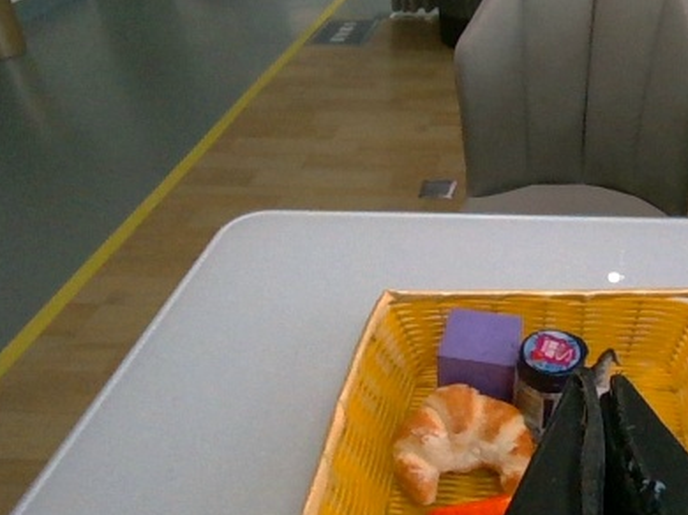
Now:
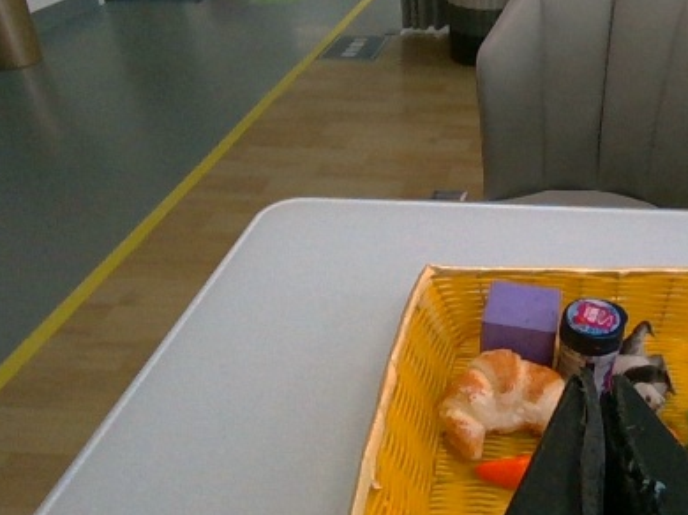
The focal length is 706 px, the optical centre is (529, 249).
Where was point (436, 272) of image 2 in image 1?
[395, 298]
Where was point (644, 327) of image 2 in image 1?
[609, 355]
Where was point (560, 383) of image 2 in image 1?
[518, 417]
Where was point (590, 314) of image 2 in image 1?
[548, 349]
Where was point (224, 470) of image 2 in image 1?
out of view
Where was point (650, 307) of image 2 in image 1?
[618, 330]
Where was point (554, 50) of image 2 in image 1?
[534, 43]
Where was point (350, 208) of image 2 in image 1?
[317, 220]
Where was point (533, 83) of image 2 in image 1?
[513, 78]
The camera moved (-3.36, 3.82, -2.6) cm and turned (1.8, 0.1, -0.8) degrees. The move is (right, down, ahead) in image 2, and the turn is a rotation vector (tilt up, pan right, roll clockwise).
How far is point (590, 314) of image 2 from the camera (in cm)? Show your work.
In image 1: (548, 349)
Lens distortion: small
With the camera's turn undone = (548, 349) rotated by (-1.8, -0.1, 0.8) degrees = (545, 372)
Shift in y = 372 − 314 = 58 px
Pixels from centre = 372 − 249 = 123 px
Depth = (focal length × move down − pixels from centre × move ahead) ÷ shift = (706 × 3.82 − 123 × (-2.6)) ÷ 58 = (2696.92 − (-319.8)) ÷ 58 = 3016.72 ÷ 58 = 52.0 cm
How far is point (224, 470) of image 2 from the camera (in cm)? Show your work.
In image 1: out of view, so can't triangulate
Estimated depth ≈ 51.2 cm
